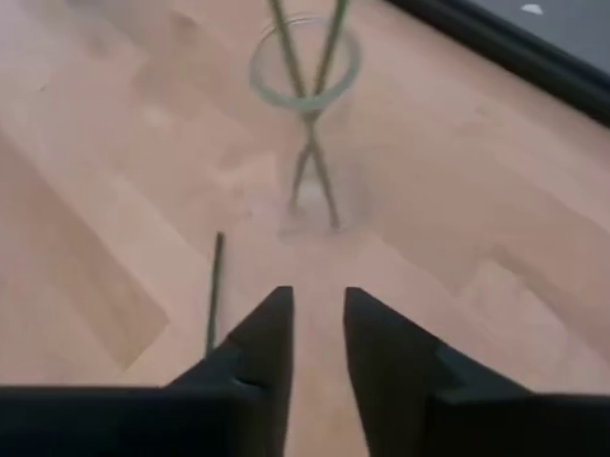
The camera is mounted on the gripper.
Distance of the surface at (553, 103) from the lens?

29.8 cm

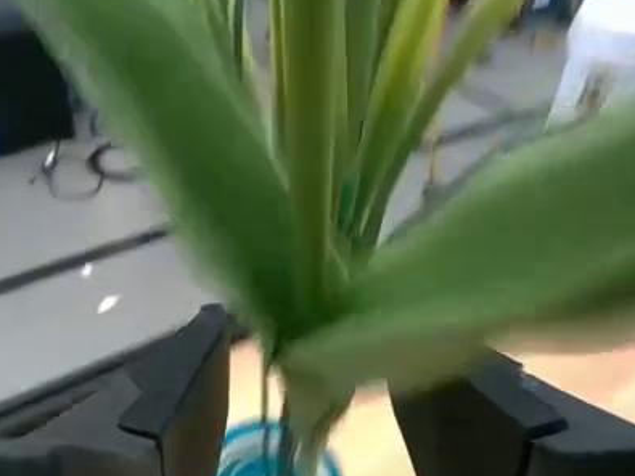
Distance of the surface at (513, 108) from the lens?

284.9 cm

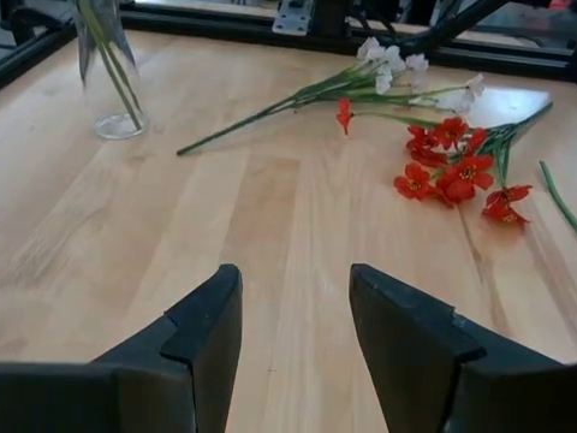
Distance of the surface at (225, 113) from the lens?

42.7 cm

